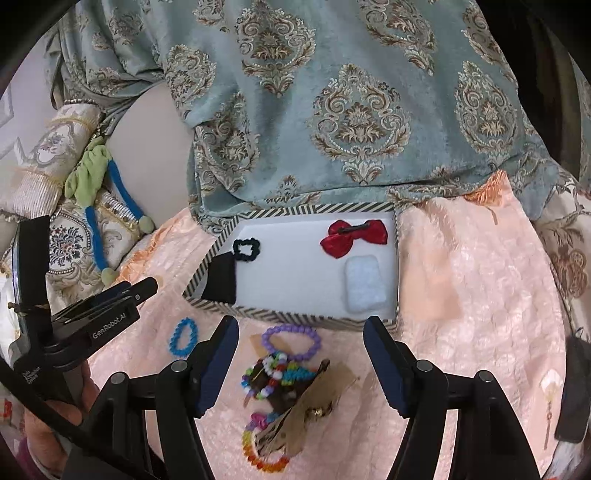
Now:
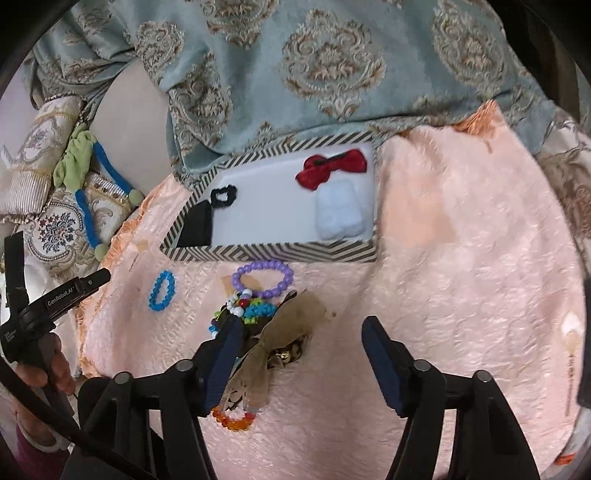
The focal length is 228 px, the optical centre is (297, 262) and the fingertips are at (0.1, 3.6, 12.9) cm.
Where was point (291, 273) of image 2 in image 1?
[319, 339]
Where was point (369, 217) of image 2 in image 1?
[391, 296]
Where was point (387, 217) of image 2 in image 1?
[405, 293]
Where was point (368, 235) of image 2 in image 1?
[392, 314]
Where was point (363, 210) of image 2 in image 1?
[387, 290]
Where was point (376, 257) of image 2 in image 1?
[396, 331]
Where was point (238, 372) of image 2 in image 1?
[280, 427]
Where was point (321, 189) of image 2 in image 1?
[349, 264]
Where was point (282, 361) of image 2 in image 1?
[315, 417]
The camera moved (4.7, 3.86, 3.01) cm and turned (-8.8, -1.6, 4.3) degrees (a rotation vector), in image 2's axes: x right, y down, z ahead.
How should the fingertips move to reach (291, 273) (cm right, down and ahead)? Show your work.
In image 1: (319, 339)
Lens distortion: small
Corrected for the turn = (319, 339) rotated by (8.8, 1.6, -4.3) degrees = (329, 300)
Shift in x = 329 - 291 = 38 px
Pixels from centre = 329 - 297 = 32 px
Depth = (focal length · move right - pixels from centre · move ahead) / shift = (228 · 4.7 - 32 · 3.01) / 38 = (1071.6 - 96.32) / 38 = 975.28 / 38 = 25.7 cm
Right of the camera = (x - centre x) · depth / focal length = (291 - 297) · 25.7 / 228 = -0.7 cm
Down from the camera = (y - centre y) · depth / focal length = (273 - 262) · 25.7 / 228 = 1.2 cm
Offset = (right, down, depth) - fingertips = (-0.7, 1.2, 25.7) - (0.1, 3.6, 12.9) = (-0.8, -2.4, 12.8) cm
Between the fingers? no
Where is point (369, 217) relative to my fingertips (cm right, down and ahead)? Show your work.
In image 1: (391, 296)
Lens distortion: too large to triangulate
Estimated depth ≈ 23.6 cm
Right of the camera ≈ 7.7 cm
Down from the camera ≈ -4.8 cm
Offset = (right, down, depth) - fingertips = (7.7, -4.8, 23.6) - (0.1, 3.6, 12.9) = (7.6, -8.4, 10.7) cm
Between the fingers? no
